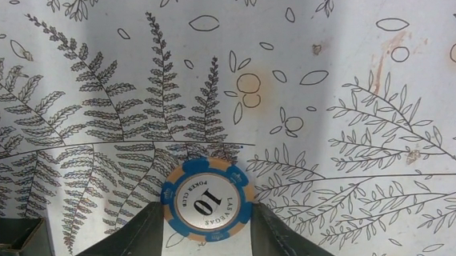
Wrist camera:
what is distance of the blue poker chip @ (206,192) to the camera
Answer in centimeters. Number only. 14.7
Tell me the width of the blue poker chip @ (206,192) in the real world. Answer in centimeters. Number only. 3.9
